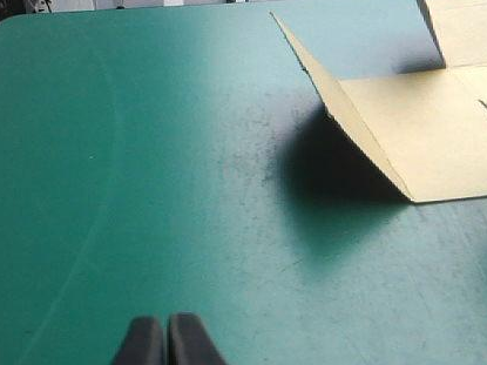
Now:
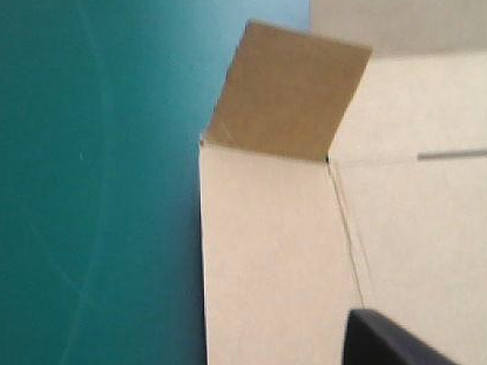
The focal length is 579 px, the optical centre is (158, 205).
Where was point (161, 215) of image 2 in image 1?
[162, 201]
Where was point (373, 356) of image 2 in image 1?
on the gripper
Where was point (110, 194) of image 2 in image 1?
[116, 186]
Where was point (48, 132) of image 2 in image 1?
[65, 143]
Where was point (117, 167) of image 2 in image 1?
[125, 168]
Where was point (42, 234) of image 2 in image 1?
[49, 211]
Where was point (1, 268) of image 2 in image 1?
[6, 234]
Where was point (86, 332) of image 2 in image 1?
[80, 284]
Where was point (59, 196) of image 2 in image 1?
[68, 186]
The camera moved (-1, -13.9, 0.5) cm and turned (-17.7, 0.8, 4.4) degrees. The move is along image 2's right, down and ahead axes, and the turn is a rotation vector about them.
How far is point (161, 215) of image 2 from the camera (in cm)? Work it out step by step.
In image 1: (162, 201)
Lens distortion: small
Corrected for the turn = (162, 201) rotated by (17.7, -0.8, -4.4) degrees = (146, 16)
Parallax in y = 16 - 215 = -199 px
Pixels from centre = 16 - 205 = -189 px
Depth = (focal length * move down - pixels from centre * move ahead) / parallax = (579 * (-13.9) - (-189) * 0.5) / (-199) = (-8048.1 - (-94.5)) / (-199) = -7953.6 / (-199) = 40.0 cm
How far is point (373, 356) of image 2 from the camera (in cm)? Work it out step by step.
In image 1: it moves with the camera, so can't triangulate
Depth by eye: about 10.3 cm
